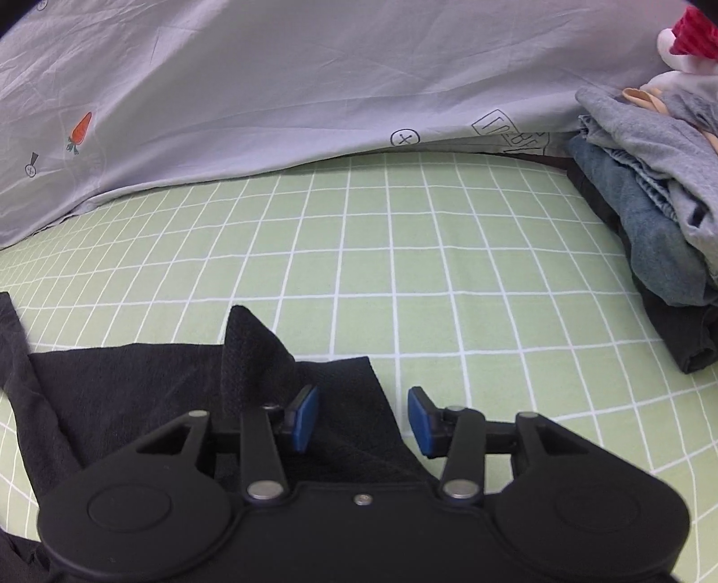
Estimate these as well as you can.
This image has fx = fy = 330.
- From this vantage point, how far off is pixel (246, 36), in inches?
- Roughly 9.6 inches.
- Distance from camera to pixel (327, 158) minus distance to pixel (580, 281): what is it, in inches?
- Roughly 5.2 inches.
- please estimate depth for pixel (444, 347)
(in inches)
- Roughly 7.6 inches.
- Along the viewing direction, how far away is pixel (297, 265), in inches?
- Roughly 9.6 inches.
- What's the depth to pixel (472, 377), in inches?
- Roughly 7.1 inches.
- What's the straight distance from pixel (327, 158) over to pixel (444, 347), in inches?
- Roughly 10.5 inches.
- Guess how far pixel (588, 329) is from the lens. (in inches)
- Roughly 7.6 inches.
